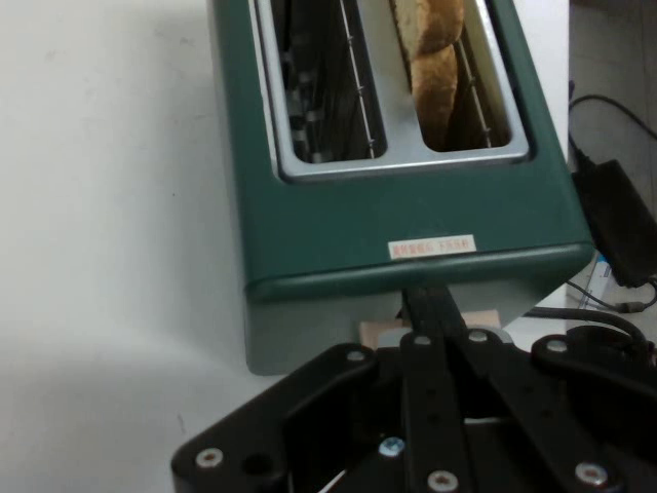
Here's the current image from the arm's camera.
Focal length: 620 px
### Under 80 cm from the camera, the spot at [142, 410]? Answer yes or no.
yes

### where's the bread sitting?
in the right slot of the toaster

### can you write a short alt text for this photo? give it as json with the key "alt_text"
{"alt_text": "a black robot gripper at the end of a green toaster on a white table"}

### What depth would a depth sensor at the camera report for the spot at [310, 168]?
21.7 cm

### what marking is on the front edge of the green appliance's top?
a small white sticker with red writing

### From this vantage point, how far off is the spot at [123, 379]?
33.8 cm

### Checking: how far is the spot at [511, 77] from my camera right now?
24.4 cm

